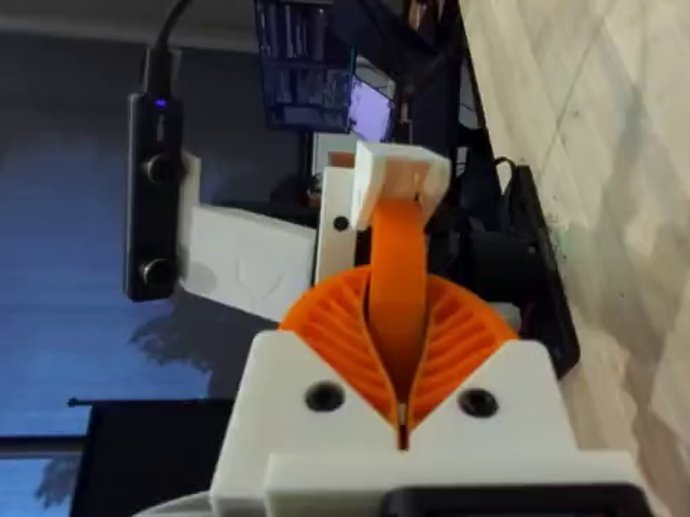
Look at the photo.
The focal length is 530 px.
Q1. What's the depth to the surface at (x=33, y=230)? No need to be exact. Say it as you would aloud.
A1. two hundred five centimetres

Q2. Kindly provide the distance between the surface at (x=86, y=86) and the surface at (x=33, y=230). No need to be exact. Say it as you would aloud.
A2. fifty-eight centimetres

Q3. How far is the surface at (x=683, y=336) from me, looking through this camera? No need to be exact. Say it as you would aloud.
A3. twenty-six centimetres

